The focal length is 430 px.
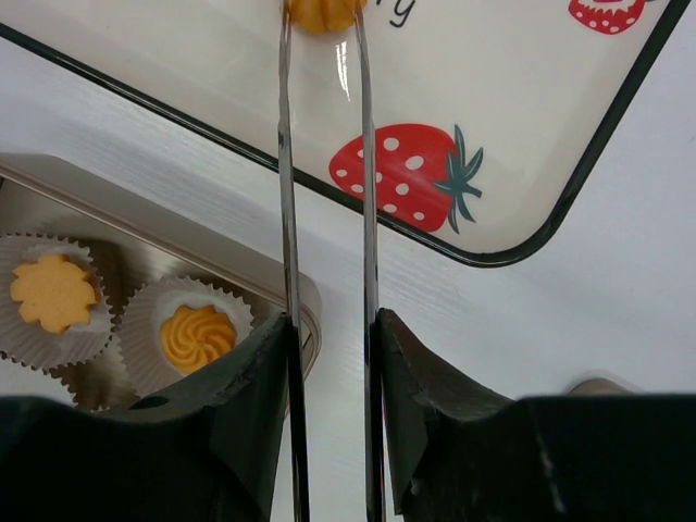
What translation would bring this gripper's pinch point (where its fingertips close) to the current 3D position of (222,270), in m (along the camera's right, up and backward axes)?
(-0.051, 0.017, -0.040)

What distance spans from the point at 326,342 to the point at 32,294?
160 mm

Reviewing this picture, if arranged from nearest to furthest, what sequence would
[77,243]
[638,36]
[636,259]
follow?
[77,243]
[638,36]
[636,259]

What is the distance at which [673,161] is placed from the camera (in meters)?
0.250

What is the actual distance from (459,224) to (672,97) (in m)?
0.141

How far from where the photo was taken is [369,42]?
22.1cm

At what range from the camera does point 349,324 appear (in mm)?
257

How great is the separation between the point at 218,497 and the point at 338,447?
0.739ft

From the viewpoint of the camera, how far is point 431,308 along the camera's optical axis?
258mm

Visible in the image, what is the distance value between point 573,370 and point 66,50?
33.8 centimetres

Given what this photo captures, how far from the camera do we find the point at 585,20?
226 millimetres

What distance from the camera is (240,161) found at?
0.231 m

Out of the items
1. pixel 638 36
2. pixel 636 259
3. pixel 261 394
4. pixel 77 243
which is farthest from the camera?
pixel 636 259

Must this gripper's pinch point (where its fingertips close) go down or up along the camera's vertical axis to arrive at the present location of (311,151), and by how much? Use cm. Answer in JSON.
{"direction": "up", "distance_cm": 7.9}

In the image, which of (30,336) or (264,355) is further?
(30,336)

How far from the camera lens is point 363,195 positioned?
0.749 feet

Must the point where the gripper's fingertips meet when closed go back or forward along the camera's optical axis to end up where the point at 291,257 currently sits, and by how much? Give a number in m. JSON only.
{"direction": "forward", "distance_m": 0.091}

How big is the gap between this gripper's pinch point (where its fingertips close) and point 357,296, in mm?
104

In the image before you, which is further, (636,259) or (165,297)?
(636,259)

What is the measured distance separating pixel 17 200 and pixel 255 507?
8.93 inches

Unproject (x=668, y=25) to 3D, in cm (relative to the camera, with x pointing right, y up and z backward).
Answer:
(16.5, 12.3, -22.0)

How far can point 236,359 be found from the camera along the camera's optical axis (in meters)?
0.099

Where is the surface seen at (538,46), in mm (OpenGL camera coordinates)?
(101, 116, -227)

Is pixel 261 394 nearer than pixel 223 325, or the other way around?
pixel 261 394

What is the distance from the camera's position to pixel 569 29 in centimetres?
22.6

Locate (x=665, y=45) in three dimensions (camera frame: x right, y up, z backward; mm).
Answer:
(164, 114, -222)

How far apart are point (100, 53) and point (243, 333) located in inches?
6.32
